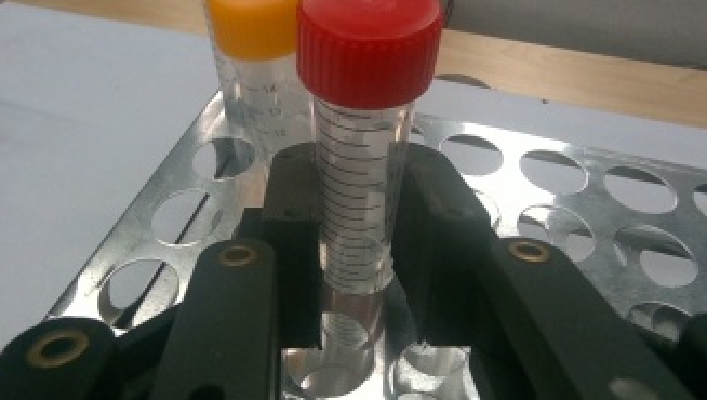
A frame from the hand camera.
Any idea how far the spot at pixel 677,234 is from the red cap @ 370,46? Round it. 11cm
camera to the red cap @ 370,46 distance pls
Round it. 6cm
Report the depth value at the metal rack @ 610,210. Round it. 13cm
what depth is the spot at pixel 308,208 at
Round it. 8cm
I need to know which is nearer the camera, the spot at pixel 671,81 or the spot at pixel 481,29. the spot at pixel 671,81
